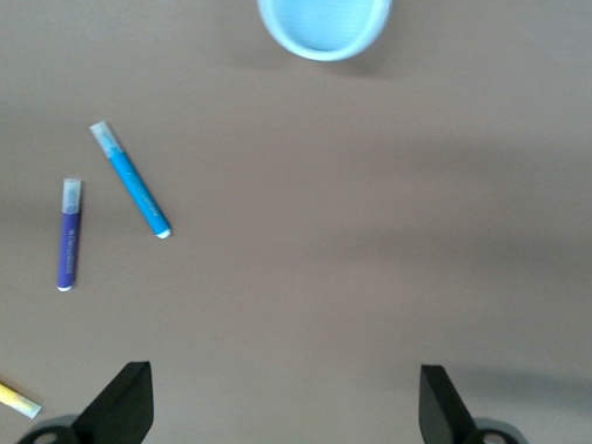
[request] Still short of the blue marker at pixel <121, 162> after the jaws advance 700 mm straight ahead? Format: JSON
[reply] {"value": false}
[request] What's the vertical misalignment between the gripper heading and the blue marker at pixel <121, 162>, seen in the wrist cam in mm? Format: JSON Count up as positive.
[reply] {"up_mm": 74}
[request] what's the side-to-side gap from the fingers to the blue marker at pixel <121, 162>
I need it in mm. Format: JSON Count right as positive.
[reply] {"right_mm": -186}
